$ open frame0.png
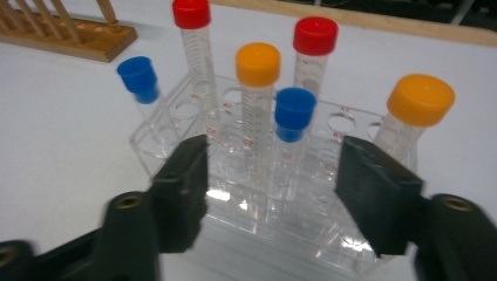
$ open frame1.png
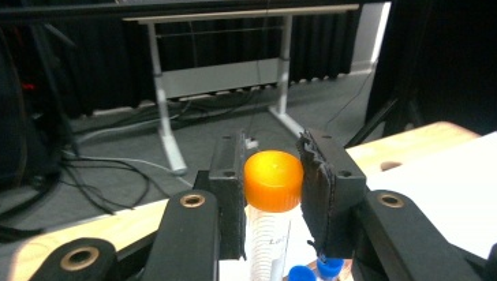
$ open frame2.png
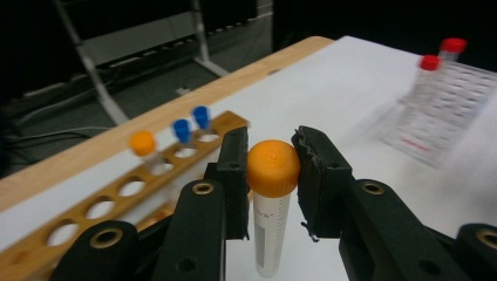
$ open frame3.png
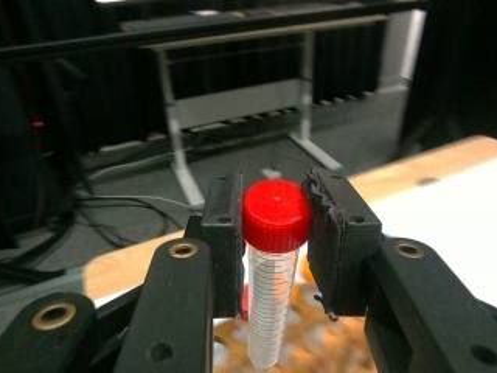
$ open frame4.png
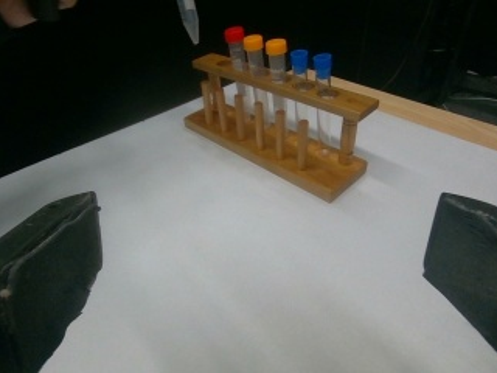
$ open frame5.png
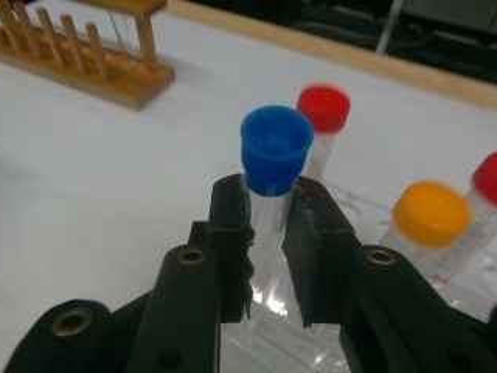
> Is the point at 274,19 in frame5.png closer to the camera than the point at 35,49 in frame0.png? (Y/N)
N
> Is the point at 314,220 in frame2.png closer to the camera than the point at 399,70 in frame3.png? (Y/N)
Y
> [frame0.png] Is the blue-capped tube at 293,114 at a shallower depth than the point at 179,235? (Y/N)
N
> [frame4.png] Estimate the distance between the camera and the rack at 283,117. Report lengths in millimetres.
341 millimetres
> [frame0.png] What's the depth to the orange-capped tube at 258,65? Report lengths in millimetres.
111 millimetres
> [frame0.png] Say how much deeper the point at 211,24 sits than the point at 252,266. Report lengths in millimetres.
211 millimetres
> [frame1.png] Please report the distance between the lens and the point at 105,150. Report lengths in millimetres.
1596 millimetres
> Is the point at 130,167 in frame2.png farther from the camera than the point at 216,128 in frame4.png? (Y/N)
N
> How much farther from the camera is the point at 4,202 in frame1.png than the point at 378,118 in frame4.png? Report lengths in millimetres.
756 millimetres
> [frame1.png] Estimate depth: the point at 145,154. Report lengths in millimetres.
1574 millimetres
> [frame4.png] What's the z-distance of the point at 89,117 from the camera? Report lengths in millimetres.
1022 millimetres
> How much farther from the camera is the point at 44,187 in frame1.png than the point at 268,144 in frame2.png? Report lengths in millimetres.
1199 millimetres
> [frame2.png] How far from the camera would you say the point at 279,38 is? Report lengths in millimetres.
1599 millimetres
